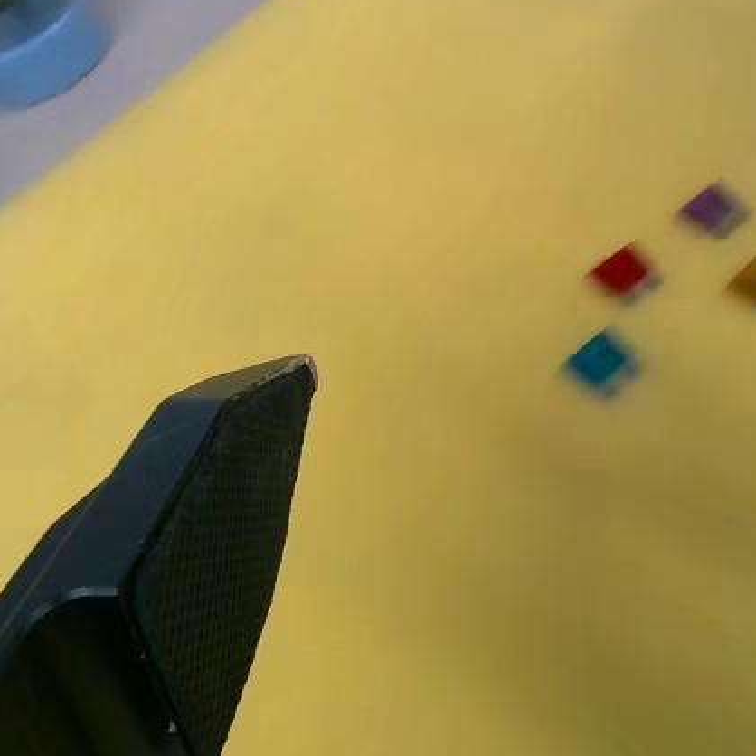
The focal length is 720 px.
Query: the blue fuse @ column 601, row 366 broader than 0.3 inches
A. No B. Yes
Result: B.
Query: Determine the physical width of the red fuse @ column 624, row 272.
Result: 0.7 inches
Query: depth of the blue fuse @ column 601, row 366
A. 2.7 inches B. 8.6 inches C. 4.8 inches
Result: B.
